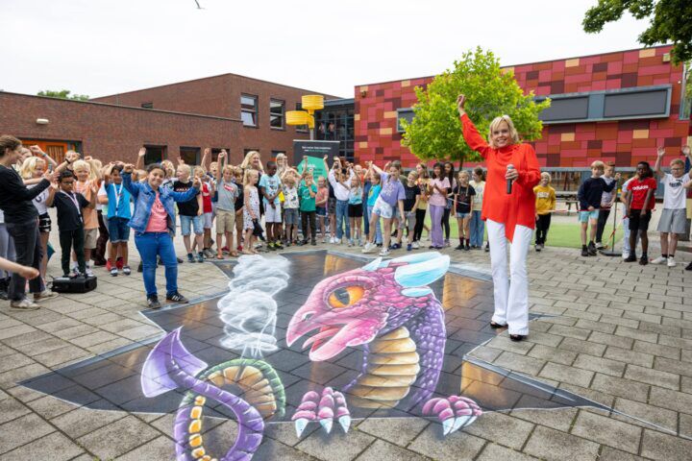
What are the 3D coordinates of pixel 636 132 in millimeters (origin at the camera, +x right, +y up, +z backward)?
(17805, 6033, -26516)

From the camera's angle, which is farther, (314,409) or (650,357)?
(650,357)

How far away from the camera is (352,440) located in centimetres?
264

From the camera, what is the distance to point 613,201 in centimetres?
928

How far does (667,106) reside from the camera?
2538 cm

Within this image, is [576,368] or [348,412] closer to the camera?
[348,412]

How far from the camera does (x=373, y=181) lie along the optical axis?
9773 mm

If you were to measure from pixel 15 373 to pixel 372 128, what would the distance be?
34.2 meters

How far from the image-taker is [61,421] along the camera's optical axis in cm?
288

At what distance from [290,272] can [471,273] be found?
3.10m

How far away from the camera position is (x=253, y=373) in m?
3.59

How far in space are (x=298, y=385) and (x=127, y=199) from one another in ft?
18.0

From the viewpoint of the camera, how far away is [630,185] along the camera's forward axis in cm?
842

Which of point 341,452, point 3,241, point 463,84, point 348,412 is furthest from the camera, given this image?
point 463,84

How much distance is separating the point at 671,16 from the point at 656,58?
22.6m

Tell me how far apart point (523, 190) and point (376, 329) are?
6.71ft

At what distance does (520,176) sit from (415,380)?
213 centimetres

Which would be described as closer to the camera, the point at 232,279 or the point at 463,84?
the point at 232,279

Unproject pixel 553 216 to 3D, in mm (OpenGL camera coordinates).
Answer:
(9388, 632, -19625)

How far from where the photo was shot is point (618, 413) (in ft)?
9.64

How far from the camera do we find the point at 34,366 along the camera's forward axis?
3736 mm

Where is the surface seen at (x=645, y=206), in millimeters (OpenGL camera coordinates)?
(5624, 460, -8133)

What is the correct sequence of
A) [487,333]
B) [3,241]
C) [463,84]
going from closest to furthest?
[487,333]
[3,241]
[463,84]
